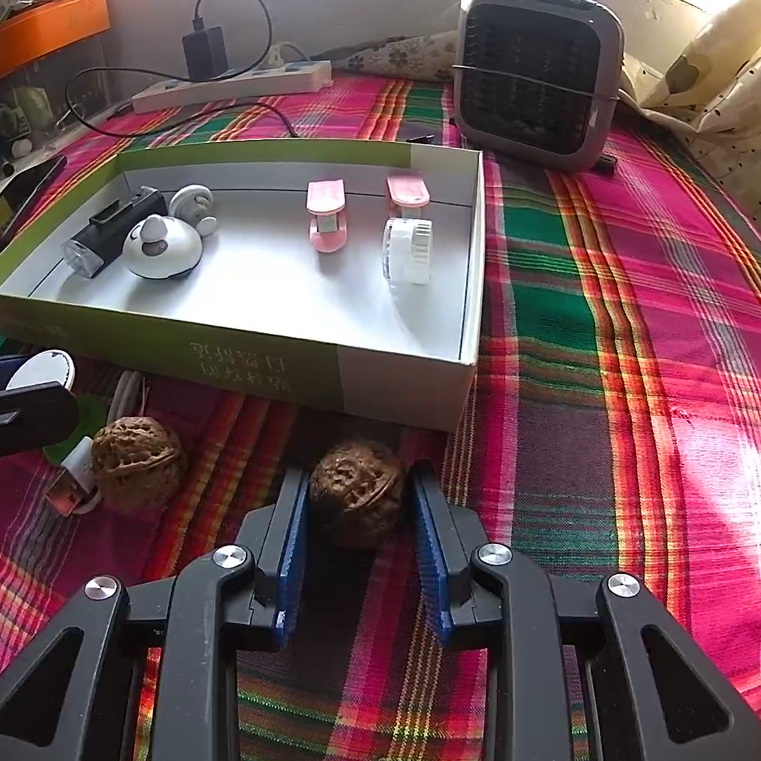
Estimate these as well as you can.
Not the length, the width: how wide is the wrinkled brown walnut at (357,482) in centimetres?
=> 2.3 centimeters
